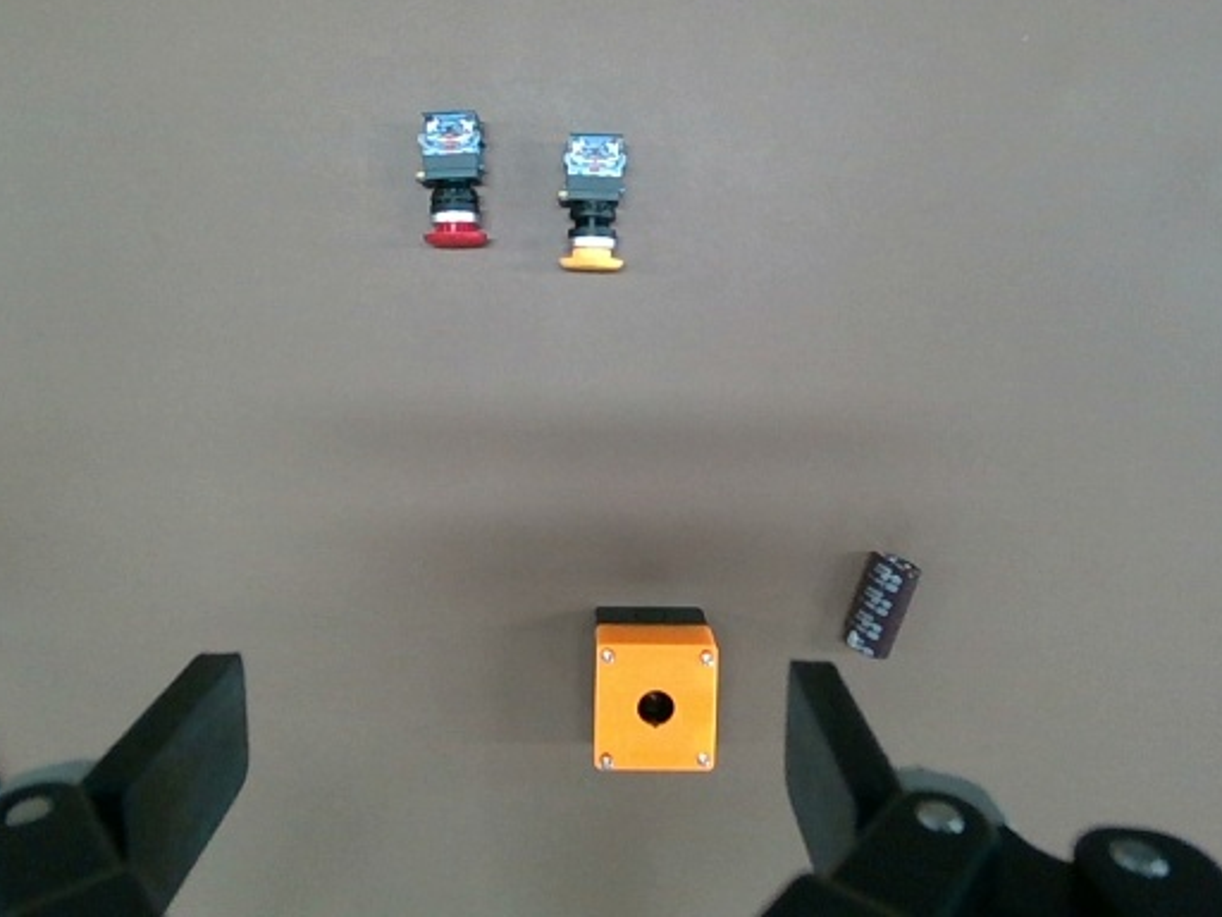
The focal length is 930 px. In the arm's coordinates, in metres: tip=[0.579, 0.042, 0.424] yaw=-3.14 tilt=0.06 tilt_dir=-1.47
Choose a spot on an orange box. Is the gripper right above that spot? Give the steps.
Orange box: pixel (657, 653)
Going straight down, the gripper lands at: (567, 403)
Gap right in the image: about 0.052 m
Gap up in the image: about -0.142 m
Image right, in the arm's axes = (cos(yaw), sin(yaw)) = (cos(-3.14), sin(-3.14)) = (-1.000, -0.002)
Image up, in the arm's axes = (-sin(yaw), cos(yaw)) = (0.002, -1.000)
Move = gap right * image right + gap up * image up = 0.052 * (-1.000, -0.002) + (-0.142) * (0.002, -1.000) = (-0.052, 0.142) m
Goal = tip + move = (0.579, 0.042) + (-0.052, 0.142) = (0.527, 0.184) m
Distance to move = sqrt((-0.052)^2 + 0.142^2) = 0.151 m
Lined up (within 0.02 m)? 0.151 >= 0.02, so no
